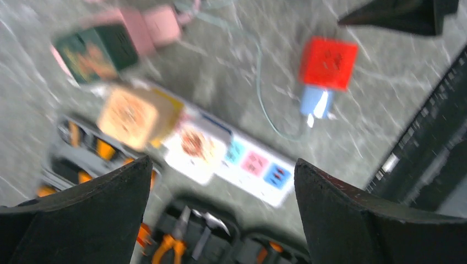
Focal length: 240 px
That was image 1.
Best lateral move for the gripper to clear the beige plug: right.
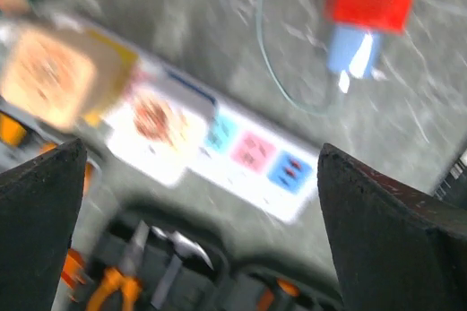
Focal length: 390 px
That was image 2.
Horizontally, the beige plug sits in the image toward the left.
